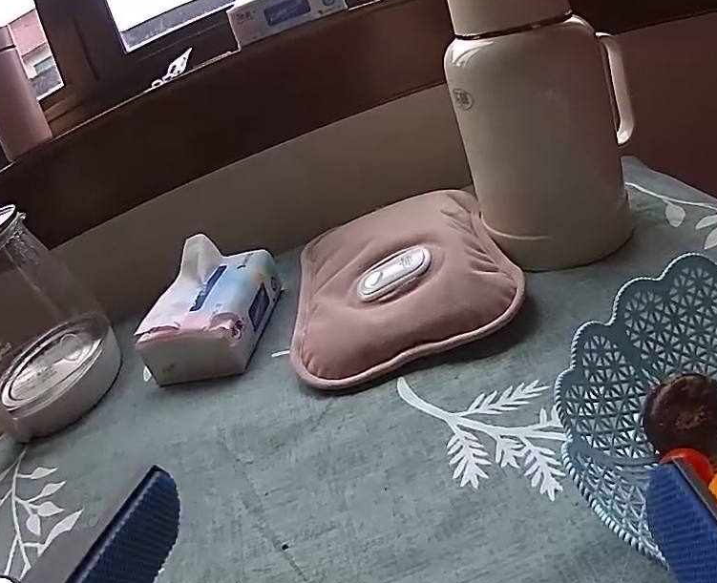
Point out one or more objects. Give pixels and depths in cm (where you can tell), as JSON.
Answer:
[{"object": "glass kettle", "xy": [13, 329]}, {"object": "cream thermos", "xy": [534, 100], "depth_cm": 38.4}, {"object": "green leaf-print cloth", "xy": [324, 530], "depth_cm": 29.5}, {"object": "tissue pack", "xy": [209, 320], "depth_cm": 45.1}]

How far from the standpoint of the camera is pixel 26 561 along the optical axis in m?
0.34

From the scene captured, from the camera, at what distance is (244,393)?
0.42 metres

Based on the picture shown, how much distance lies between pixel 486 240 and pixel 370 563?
276 millimetres

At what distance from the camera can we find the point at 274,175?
65.2 centimetres

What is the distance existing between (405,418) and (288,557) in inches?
4.29

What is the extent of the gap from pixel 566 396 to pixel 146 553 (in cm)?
19.8

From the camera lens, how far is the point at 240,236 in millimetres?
672

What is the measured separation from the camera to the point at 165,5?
702 mm

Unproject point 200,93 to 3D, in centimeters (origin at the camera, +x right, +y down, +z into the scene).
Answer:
(-17.6, -21.5, 60.5)

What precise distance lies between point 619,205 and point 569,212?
0.05 m

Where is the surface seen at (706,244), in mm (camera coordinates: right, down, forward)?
(253, -35, 375)

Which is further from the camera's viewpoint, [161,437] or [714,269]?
[161,437]

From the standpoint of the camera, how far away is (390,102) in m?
0.64

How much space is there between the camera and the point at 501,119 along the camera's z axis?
398 mm

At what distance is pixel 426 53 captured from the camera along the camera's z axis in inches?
24.43

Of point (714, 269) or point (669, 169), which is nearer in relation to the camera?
point (714, 269)

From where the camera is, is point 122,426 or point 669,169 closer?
point 122,426
